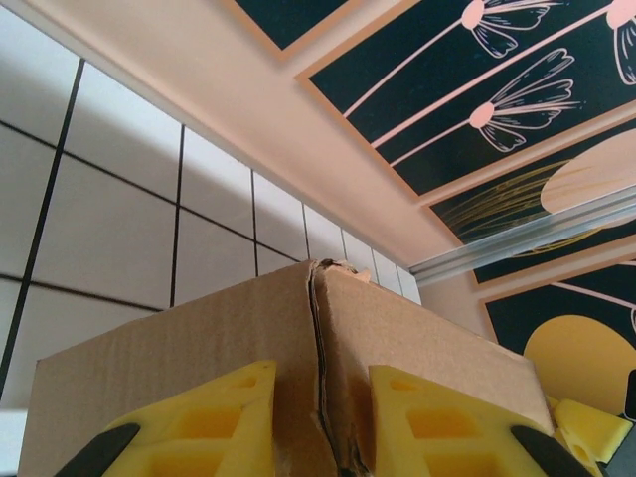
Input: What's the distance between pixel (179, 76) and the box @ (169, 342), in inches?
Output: about 13.4 in
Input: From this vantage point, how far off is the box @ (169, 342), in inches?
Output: about 4.9 in
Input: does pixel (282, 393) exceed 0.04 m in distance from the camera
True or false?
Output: true
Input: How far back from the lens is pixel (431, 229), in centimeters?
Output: about 74.7 cm
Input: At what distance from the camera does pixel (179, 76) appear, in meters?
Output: about 0.387 m
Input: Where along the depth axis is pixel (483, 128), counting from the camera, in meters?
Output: about 0.520 m
